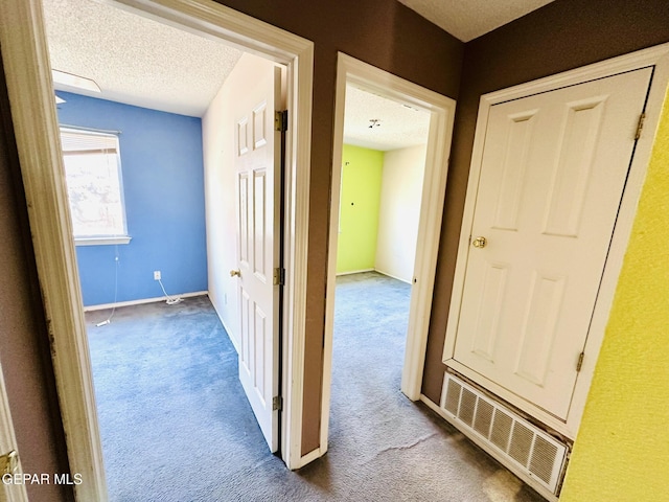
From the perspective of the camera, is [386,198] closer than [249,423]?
No

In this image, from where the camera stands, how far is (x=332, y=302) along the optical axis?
4.43ft

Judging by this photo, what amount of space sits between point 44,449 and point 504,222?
6.60 feet

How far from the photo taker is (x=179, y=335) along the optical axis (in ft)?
8.70

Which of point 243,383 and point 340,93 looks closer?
point 340,93

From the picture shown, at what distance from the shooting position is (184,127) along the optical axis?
3.28m

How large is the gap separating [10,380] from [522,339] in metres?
1.93

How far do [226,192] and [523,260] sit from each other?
2.43m

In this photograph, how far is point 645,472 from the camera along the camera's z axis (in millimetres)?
344

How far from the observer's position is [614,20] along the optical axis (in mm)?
1043

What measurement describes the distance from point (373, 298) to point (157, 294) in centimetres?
302

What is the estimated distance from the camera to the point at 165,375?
206 cm

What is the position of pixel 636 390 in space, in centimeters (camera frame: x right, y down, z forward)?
(41, 19, 35)

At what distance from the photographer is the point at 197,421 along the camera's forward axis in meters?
1.66

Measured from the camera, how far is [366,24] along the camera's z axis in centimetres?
116

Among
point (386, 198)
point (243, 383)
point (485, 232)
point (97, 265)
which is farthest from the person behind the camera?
point (386, 198)

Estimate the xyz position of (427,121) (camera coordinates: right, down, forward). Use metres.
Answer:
(1.09, -1.52, 3.01)

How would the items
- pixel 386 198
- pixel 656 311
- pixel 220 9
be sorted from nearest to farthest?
pixel 656 311 < pixel 220 9 < pixel 386 198

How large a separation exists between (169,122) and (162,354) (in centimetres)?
271

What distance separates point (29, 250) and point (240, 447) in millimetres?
1439

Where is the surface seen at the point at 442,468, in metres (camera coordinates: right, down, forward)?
(0.61, 1.22, 1.44)

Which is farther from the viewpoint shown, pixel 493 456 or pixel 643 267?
pixel 493 456

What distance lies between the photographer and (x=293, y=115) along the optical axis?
3.58 feet
